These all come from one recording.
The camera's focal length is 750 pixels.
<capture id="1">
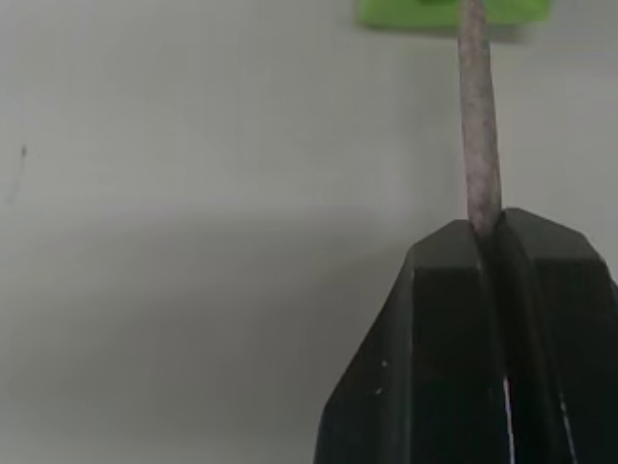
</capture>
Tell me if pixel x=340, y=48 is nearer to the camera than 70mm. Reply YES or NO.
NO
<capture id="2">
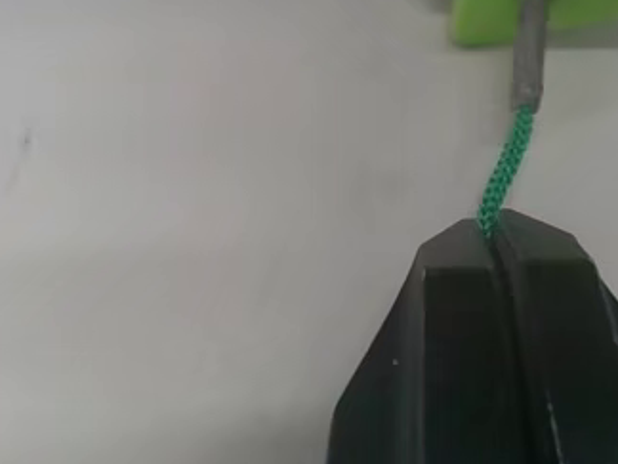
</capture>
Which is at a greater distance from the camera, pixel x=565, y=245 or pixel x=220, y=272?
pixel x=220, y=272
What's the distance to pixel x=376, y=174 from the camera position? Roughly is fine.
108mm
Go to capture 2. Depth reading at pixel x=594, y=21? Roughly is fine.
104mm
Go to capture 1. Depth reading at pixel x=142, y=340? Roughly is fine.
118mm
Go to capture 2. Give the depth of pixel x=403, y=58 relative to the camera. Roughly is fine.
116mm
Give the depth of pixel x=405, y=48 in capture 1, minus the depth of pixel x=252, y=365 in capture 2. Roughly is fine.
23mm
